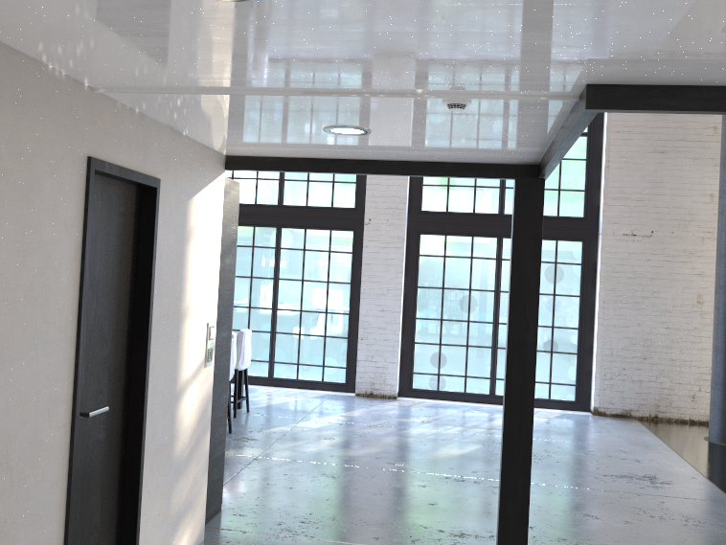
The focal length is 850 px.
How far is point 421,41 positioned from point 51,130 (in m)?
1.37

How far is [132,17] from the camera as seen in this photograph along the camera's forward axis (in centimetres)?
226

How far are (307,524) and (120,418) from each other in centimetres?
205

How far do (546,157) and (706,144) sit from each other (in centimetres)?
741

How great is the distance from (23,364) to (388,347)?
28.2 feet

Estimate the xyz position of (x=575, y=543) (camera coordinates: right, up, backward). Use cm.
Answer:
(133, -170, -548)

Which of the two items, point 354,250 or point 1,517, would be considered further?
point 354,250

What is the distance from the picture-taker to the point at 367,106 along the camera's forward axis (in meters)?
3.35

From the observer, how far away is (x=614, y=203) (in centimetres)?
1092

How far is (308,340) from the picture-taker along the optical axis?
11.7m

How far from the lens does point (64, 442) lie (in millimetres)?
3161

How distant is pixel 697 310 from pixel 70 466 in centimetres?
923

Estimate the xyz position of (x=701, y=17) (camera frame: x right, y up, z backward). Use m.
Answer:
(0.81, 0.61, -2.08)

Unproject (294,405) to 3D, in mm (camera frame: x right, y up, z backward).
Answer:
(-823, -1593, -10187)

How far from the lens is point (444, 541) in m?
5.33

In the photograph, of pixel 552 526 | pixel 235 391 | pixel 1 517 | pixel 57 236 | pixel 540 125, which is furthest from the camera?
pixel 235 391

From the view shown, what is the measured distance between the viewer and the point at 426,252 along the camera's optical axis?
1153 centimetres

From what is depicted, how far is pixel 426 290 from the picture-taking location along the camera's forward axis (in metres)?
11.5

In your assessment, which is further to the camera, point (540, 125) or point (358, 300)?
point (358, 300)

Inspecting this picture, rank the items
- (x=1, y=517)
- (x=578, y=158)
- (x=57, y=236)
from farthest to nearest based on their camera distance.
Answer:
(x=578, y=158) → (x=57, y=236) → (x=1, y=517)

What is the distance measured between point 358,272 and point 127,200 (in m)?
7.89

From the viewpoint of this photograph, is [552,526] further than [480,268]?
No

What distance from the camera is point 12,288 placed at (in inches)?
107
